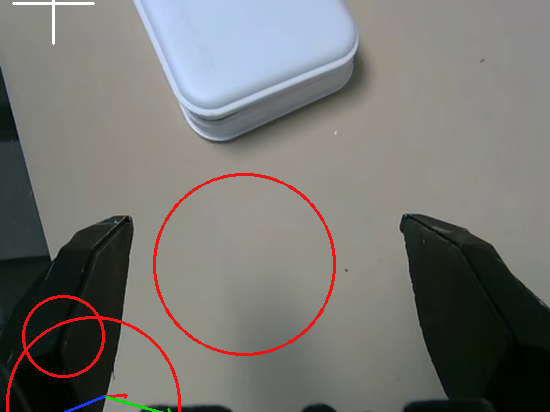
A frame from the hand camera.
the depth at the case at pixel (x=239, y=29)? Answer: 8.4 inches
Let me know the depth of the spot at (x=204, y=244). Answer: 8.4 inches
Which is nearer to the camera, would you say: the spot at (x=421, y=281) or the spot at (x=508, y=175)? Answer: the spot at (x=421, y=281)
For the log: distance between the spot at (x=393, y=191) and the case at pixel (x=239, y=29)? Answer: 4.0 inches
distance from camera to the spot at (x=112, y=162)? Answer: 8.8 inches
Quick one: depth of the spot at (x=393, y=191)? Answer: 8.5 inches
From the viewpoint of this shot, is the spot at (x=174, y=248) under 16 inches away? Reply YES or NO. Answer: YES
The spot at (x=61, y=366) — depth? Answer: 2.9 inches
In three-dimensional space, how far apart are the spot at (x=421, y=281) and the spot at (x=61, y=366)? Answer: 3.2 inches
